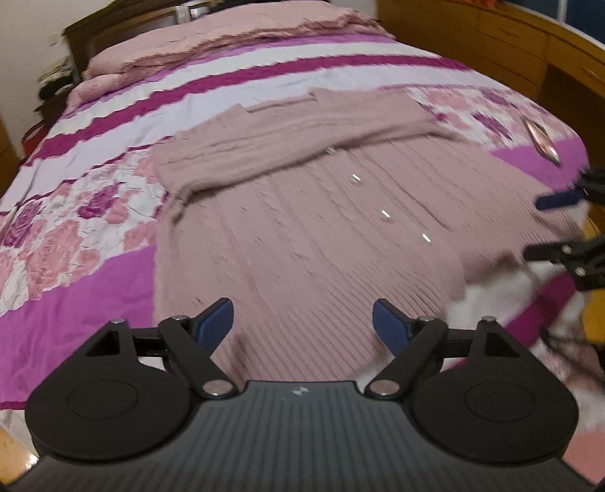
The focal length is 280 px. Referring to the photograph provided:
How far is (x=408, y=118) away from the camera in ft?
1.369

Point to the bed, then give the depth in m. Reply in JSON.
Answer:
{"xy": [94, 287], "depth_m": 0.238}

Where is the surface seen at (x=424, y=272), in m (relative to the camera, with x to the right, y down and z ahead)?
(0.095, 0.028, 0.205)

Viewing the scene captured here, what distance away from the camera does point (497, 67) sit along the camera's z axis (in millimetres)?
1151

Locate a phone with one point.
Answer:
(540, 142)

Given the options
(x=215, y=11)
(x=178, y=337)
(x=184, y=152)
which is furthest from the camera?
(x=215, y=11)

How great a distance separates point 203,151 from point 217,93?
296mm

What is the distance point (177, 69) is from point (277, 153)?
0.900 meters

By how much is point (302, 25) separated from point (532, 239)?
53.28 inches

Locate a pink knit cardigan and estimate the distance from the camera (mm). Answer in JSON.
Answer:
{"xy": [302, 235], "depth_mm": 264}

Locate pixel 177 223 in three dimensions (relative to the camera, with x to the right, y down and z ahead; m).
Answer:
(-0.133, -0.014, 0.282)

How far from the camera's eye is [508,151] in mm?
382

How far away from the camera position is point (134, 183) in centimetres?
35.2

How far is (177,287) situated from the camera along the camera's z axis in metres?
0.209

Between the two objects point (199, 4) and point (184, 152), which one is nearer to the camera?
point (184, 152)

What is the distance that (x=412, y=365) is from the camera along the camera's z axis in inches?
2.65

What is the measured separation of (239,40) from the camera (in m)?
1.009

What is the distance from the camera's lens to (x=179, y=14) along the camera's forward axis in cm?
140.6

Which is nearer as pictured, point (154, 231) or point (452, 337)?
point (452, 337)

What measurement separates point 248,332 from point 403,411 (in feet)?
0.487
